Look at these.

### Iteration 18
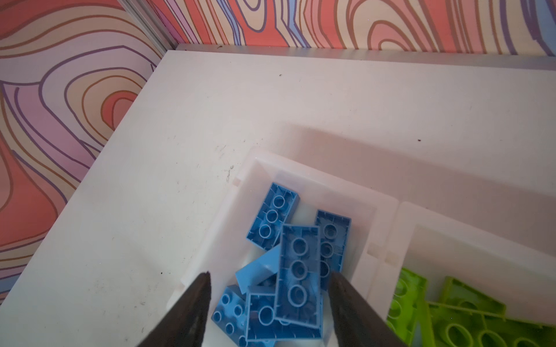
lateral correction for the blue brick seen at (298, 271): Right.
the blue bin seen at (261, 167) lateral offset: Left: 4 mm.

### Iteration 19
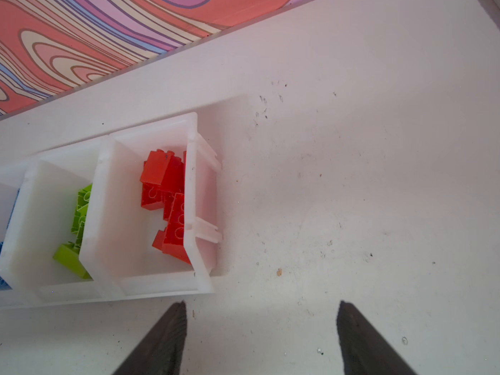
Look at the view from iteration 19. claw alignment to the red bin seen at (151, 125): Left: 125 mm, up: 11 mm.
